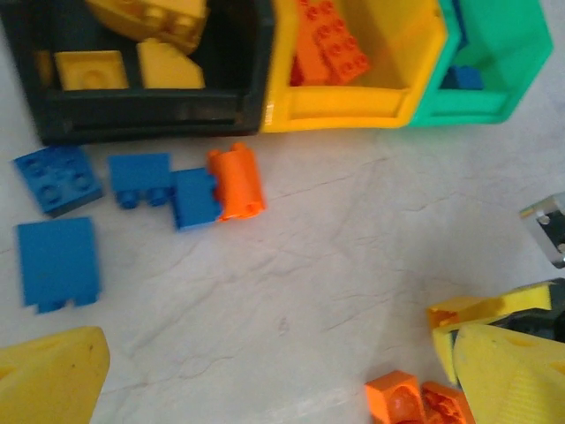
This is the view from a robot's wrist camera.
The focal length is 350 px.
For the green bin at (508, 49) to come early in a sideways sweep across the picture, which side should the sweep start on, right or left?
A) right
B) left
A) right
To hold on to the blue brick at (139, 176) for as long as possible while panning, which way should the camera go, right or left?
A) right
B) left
B) left
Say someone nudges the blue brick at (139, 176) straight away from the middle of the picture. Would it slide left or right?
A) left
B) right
A) left
